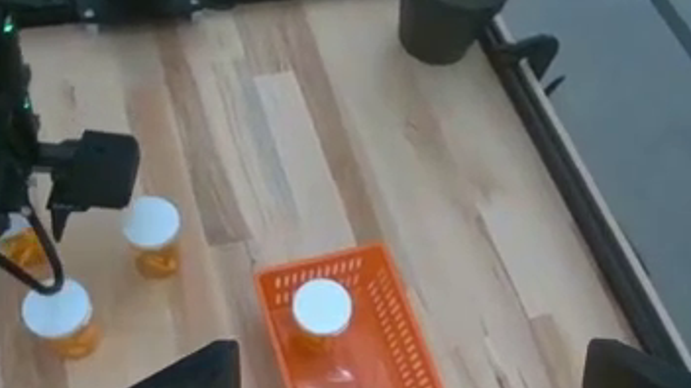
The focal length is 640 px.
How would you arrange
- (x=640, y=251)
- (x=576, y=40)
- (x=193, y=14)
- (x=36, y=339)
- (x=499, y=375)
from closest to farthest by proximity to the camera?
(x=36, y=339) < (x=499, y=375) < (x=193, y=14) < (x=640, y=251) < (x=576, y=40)

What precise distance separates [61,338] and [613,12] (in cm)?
223.8

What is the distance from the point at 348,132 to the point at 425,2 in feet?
0.496

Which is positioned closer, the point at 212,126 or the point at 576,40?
the point at 212,126

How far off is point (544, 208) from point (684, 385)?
1.922ft

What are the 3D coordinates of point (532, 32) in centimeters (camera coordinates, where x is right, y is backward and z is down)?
(61.3, -212.0, -52.4)

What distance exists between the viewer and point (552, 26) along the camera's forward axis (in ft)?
7.066

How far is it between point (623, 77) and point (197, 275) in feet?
6.179

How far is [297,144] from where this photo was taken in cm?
64.2

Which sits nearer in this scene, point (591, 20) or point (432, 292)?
point (432, 292)

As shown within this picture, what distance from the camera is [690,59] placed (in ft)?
7.110

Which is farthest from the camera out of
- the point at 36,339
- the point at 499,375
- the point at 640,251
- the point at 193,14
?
the point at 640,251

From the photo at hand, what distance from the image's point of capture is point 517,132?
694 mm

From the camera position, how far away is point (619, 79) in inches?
81.10

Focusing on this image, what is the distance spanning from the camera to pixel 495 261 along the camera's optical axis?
0.602 metres

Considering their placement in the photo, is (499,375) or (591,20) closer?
(499,375)

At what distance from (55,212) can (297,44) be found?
1.134ft

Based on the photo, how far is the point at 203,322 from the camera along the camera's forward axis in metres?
0.527

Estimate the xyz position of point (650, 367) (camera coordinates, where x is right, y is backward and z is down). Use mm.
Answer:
(44, -88, 25)

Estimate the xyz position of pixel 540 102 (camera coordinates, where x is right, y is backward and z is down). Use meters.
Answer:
(0.213, -0.702, -0.098)

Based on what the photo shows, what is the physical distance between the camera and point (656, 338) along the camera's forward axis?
56.9cm

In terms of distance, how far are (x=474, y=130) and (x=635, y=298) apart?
23.6 cm

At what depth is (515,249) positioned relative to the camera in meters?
0.612
